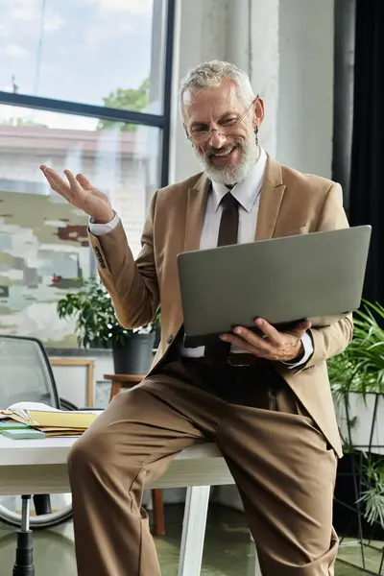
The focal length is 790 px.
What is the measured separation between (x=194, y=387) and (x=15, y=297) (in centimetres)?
257

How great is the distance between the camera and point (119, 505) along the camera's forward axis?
4.84ft

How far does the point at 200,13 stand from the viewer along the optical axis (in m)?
4.44

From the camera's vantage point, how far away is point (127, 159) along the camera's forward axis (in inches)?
175

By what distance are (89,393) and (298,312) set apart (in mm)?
2633

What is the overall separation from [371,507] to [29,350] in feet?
5.33

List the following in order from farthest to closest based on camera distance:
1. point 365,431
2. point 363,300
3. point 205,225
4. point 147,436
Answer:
point 363,300 > point 365,431 > point 205,225 > point 147,436

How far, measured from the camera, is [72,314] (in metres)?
4.07

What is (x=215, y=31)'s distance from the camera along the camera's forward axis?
4430mm

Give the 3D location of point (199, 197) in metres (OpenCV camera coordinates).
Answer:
(0.02, -0.22, 1.93)

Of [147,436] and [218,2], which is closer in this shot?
[147,436]

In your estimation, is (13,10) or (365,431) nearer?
(365,431)

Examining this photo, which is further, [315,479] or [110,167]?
[110,167]

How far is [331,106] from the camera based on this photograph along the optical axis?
418 cm

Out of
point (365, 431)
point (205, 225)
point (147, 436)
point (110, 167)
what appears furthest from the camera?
point (110, 167)

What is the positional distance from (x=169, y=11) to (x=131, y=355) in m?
2.14

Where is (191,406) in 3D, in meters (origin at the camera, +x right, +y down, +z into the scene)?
(0.00, 0.25, 1.68)

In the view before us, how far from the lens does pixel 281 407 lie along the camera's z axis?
5.46 ft

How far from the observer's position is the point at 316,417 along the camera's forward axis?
1.65 m

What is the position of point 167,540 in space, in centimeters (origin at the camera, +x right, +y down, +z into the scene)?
(-11, 109, 341)

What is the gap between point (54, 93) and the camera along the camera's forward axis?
14.0 ft

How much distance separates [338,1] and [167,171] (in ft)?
4.36

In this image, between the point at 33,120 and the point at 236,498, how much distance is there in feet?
7.43
